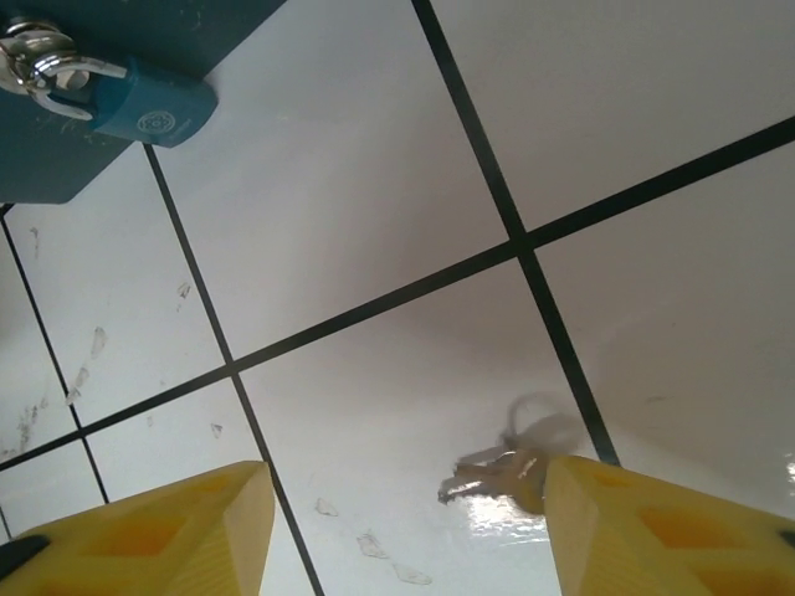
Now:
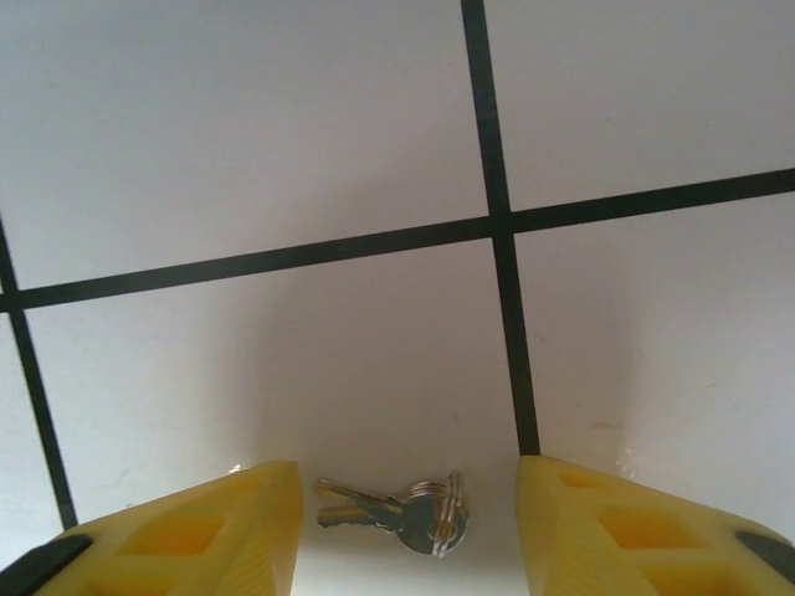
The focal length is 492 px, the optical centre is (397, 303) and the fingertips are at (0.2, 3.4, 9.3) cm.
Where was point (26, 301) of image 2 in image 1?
[237, 367]
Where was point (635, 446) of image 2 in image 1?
[690, 417]
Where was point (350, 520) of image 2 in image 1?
[463, 494]
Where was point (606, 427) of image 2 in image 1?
[660, 400]
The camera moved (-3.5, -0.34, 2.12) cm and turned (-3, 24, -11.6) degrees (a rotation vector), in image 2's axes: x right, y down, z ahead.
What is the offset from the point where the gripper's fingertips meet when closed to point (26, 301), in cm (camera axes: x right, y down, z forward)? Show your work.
Same point in image 1: (237, 367)
Lens distortion: small
Without the rotation = (237, 367) rotated by (3, -24, 11.6) degrees = (-54, 287)
Parallax in x = -54 - 26 = -80 px
Pixels from centre = -54 - 397 = -451 px
Depth = (focal length × move right - pixels from centre × move ahead) / parallax = (492 × (-3.5) - (-451) × 2.12) / (-80) = (-1722 - (-956.12)) / (-80) = -765.88 / (-80) = 9.6 cm
Right of the camera = (x - centre x) × depth / focal length = (26 - 397) × 9.6 / 492 = -7.2 cm
Down from the camera = (y - centre y) × depth / focal length = (301 - 303) × 9.6 / 492 = 0.0 cm
Offset = (right, down, depth) - fingertips = (-7.2, 0.0, 9.6) - (0.2, 3.4, 9.3) = (-7.4, -3.4, 0.3) cm
Between the fingers? no
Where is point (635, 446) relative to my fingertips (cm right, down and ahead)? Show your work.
Same point in image 1: (690, 417)
Lens distortion: small
Without the rotation = (690, 417) rotated by (3, -24, 11.6) degrees = (434, 407)
Parallax in x = 434 - 635 = -201 px
Pixels from centre = 434 - 397 = 37 px
Depth = (focal length × move right - pixels from centre × move ahead) / parallax = (492 × (-3.5) - 37 × 2.12) / (-201) = (-1722 - 78.44) / (-201) = -1800.44 / (-201) = 9.0 cm
Right of the camera = (x - centre x) × depth / focal length = (635 - 397) × 9.0 / 492 = 4.4 cm
Down from the camera = (y - centre y) × depth / focal length = (446 - 303) × 9.0 / 492 = 2.6 cm
Offset = (right, down, depth) - fingertips = (4.4, 2.6, 9.0) - (0.2, 3.4, 9.3) = (4.2, -0.8, -0.3) cm
Between the fingers? maybe
